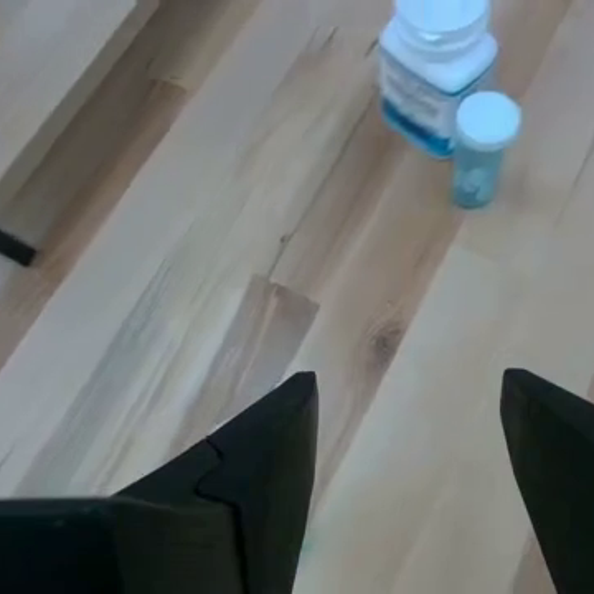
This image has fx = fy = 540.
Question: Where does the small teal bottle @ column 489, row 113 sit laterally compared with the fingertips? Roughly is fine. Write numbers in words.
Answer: right by forty-four millimetres

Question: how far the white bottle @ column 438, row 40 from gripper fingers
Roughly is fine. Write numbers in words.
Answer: one hundred sixty-six millimetres

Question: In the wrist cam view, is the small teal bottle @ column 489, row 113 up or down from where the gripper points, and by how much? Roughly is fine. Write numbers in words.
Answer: up by fifty-four millimetres

